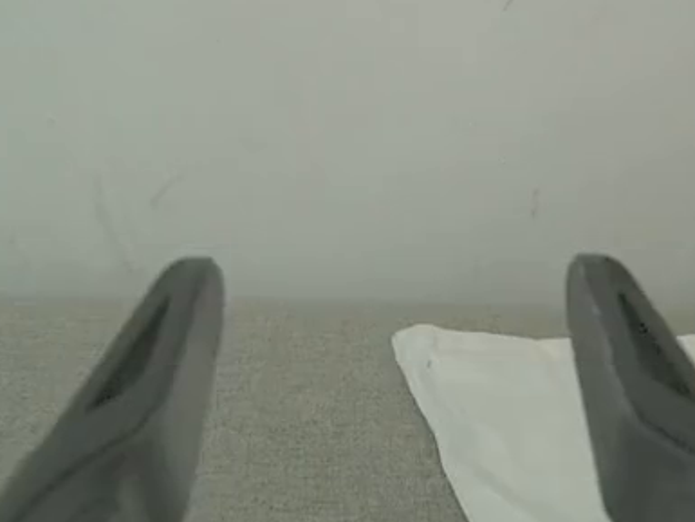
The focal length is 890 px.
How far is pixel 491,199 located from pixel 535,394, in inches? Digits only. 8.1
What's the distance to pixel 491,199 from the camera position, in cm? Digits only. 52.7
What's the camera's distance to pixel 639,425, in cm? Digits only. 7.9
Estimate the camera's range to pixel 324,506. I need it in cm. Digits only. 29.2
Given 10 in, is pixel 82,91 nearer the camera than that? Nope.
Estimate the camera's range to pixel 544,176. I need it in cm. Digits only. 51.8
